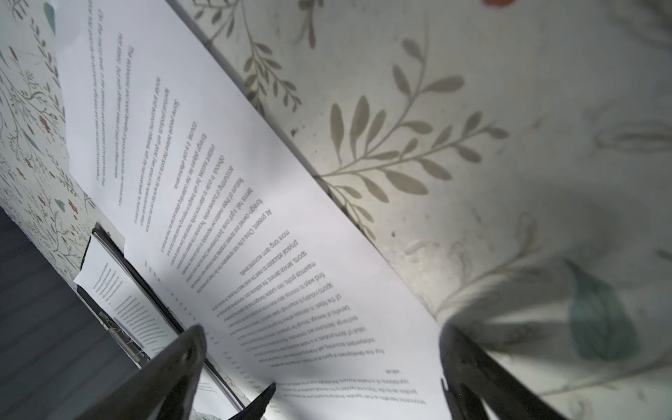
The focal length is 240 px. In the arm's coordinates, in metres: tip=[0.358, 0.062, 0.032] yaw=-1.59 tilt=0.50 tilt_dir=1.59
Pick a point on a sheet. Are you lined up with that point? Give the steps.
Sheet: at (253, 257)
Going straight down, the gripper lands at: (345, 295)
Offset right in the image ~ -0.058 m
Offset up in the image ~ 0.000 m
Image right, in the arm's axes = (cos(yaw), sin(yaw)) = (cos(-1.59), sin(-1.59)) = (-0.019, -1.000)
Image up, in the arm's axes = (-sin(yaw), cos(yaw)) = (1.000, -0.019)
Move = offset right * image right + offset up * image up = -0.058 * (-0.019, -1.000) + 0.000 * (1.000, -0.019) = (0.001, 0.058) m
New position = tip + move = (0.358, 0.062) + (0.001, 0.058) = (0.359, 0.120) m
Distance to move = sqrt(0.001**2 + 0.058**2) = 0.058 m
Lined up (within 0.02 m)? 0.058 >= 0.02, so no
